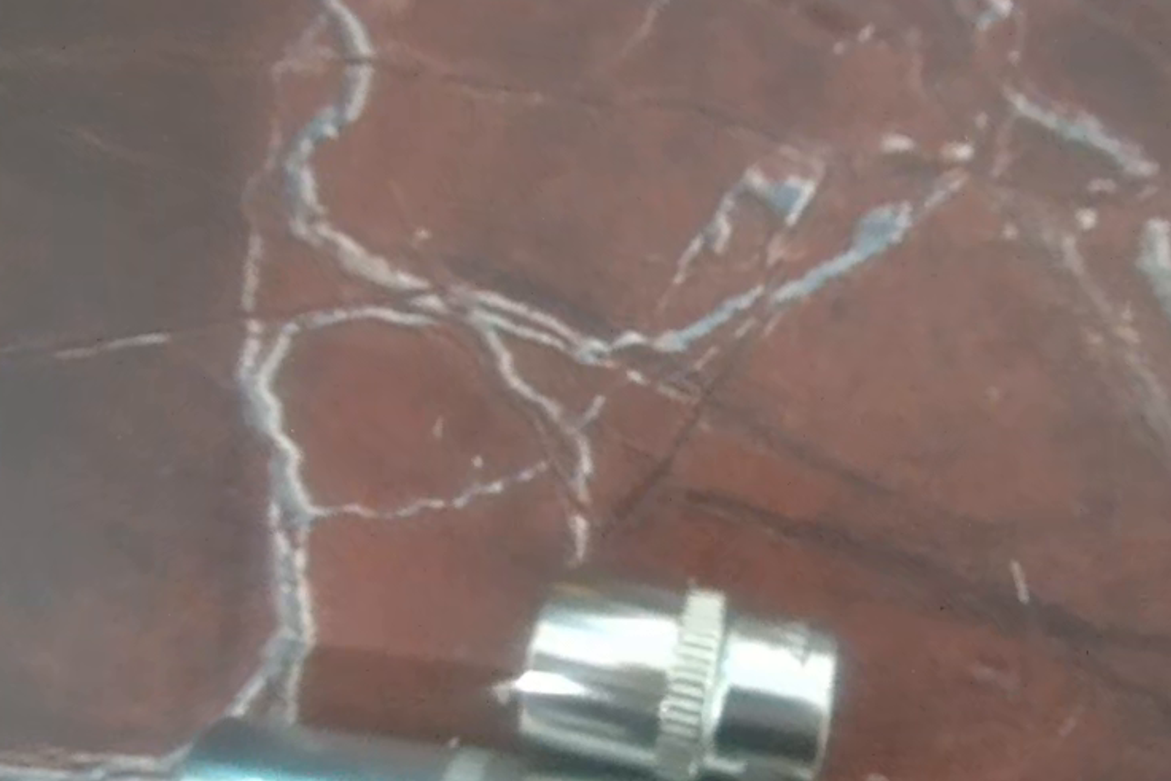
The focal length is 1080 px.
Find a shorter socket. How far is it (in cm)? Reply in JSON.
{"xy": [667, 683], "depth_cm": 8.9}
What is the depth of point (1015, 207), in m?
0.10
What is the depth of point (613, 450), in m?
0.10
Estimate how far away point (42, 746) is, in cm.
10.7
